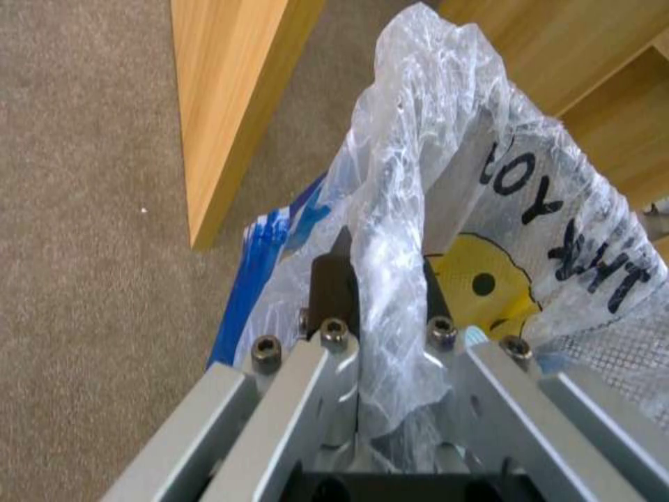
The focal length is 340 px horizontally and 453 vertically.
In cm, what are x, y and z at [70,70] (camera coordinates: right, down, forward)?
(-35.5, -18.7, 45.7)

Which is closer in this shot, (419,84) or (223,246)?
(419,84)

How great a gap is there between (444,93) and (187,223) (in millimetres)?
420

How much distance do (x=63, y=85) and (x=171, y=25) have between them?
0.189 metres

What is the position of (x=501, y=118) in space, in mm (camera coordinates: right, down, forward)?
(85, -51, 168)

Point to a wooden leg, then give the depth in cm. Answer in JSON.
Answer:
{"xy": [224, 105], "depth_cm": 37.3}

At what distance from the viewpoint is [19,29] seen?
0.440 m

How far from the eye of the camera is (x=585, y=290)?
0.210 metres

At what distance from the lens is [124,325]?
40.6 cm

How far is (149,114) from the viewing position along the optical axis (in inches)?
19.66

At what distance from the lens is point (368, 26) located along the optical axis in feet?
3.149

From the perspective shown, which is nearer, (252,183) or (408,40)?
(408,40)

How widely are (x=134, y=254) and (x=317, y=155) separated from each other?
391 millimetres

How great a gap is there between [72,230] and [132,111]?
15.8 centimetres

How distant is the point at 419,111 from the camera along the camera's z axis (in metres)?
0.139

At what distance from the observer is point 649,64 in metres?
0.662

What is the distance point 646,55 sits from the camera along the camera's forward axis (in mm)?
663

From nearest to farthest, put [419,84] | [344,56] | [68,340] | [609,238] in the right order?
[419,84] → [609,238] → [68,340] → [344,56]

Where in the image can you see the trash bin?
[446,203]
